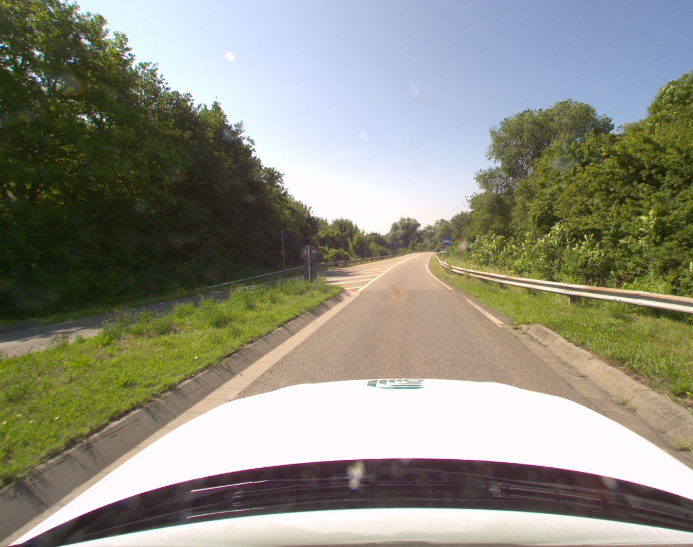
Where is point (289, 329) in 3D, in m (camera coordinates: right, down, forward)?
(-1.02, 1.03, 6.86)

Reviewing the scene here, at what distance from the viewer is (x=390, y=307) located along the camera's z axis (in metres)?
9.12

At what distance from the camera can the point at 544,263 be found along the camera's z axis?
47.7 feet

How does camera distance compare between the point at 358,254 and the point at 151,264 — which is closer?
the point at 151,264

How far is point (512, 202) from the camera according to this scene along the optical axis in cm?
3261

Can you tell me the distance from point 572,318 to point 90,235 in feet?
63.0

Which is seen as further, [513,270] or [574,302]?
[513,270]

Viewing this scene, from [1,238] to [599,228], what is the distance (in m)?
22.4

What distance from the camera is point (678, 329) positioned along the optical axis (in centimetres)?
562

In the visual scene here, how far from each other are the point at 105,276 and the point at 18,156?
18.5ft

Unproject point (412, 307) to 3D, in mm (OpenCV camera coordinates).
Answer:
(1786, 878, 9153)

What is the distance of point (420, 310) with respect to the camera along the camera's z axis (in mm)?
8539

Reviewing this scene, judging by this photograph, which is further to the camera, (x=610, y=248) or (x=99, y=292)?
(x=99, y=292)

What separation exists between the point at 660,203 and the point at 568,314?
8.11 m

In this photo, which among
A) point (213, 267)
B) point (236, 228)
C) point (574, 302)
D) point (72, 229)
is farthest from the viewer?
point (236, 228)

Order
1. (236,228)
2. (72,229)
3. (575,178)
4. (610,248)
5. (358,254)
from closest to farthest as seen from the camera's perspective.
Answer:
(610,248), (575,178), (72,229), (236,228), (358,254)

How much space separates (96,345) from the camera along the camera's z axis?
574 centimetres

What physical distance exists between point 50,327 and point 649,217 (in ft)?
53.8

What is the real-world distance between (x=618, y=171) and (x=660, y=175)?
1.52m

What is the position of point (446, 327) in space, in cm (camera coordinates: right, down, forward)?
(199, 103, 668)

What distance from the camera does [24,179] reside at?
14106 millimetres

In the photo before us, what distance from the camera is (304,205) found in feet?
141

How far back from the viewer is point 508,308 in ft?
25.5
